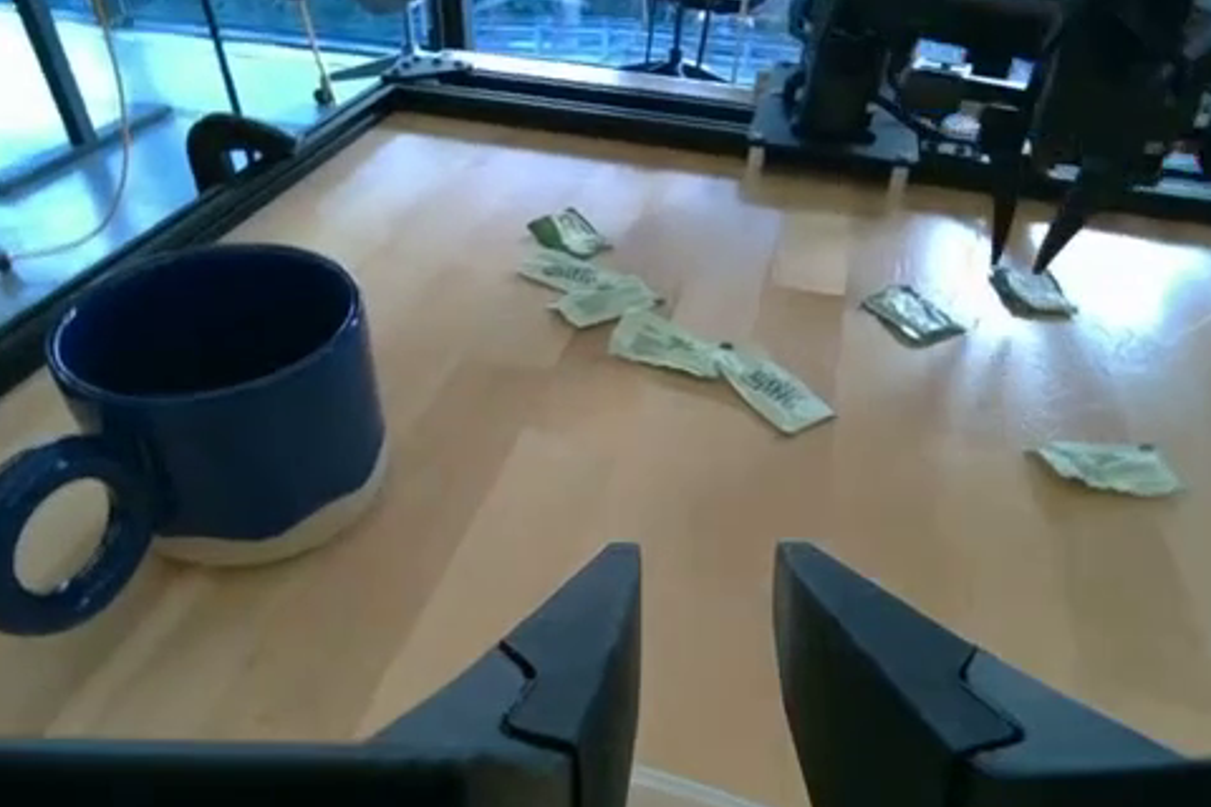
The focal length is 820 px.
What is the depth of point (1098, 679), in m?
0.29
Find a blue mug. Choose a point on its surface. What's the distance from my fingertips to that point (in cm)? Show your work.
Where the fingertips would meet: at (681, 577), depth: about 11.0 cm
Blue mug: at (208, 351), depth: about 34.5 cm
Ahead = object depth - fingertip depth = 34.5 - 11.0 = 23.5 cm
Right of the fingertips: about -17.9 cm
Down from the fingertips: about -5.4 cm
Straight-line distance = sqrt(ahead^2 + right^2 + down^2) = sqrt(23.5^2 + (-17.9)^2 + (-5.4)^2) = 30.0 cm
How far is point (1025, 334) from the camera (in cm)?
47.3
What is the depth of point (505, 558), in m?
0.33
